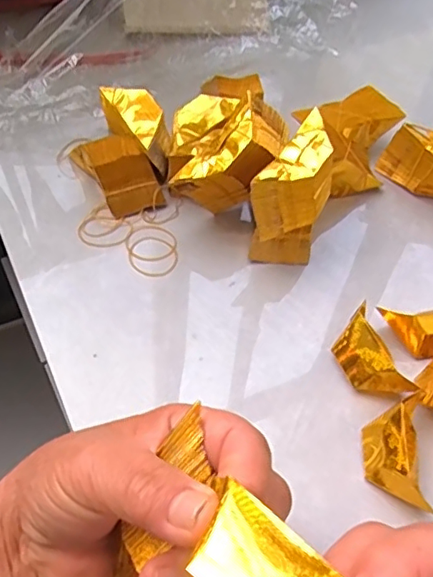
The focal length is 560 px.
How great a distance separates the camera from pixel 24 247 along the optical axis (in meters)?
0.429

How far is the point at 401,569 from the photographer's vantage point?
0.548 ft

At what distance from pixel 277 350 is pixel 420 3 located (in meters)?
0.548

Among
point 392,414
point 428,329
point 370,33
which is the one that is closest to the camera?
point 392,414

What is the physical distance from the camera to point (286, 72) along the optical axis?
59.1cm

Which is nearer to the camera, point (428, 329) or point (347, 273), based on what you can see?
point (428, 329)

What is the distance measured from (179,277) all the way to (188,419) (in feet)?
0.688

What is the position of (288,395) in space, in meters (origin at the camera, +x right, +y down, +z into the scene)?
(0.047, 0.070, 0.369)

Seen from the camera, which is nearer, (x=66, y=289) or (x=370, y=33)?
(x=66, y=289)

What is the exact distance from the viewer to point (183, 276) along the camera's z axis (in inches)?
16.56

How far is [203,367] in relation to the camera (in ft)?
1.226

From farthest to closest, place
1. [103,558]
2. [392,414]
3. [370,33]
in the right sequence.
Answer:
1. [370,33]
2. [392,414]
3. [103,558]

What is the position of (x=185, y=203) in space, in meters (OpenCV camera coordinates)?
(-0.026, -0.070, 0.470)

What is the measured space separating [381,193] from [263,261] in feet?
0.445

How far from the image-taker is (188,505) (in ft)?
0.586

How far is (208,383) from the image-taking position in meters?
0.367

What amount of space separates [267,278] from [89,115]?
0.773ft

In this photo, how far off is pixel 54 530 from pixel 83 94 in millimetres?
407

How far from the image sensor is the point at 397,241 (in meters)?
0.460

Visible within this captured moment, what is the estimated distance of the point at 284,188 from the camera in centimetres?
39.2

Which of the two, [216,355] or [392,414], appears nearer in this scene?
[392,414]

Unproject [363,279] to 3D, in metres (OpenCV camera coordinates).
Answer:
(0.111, -0.007, 0.433)

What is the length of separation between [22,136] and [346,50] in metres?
0.360
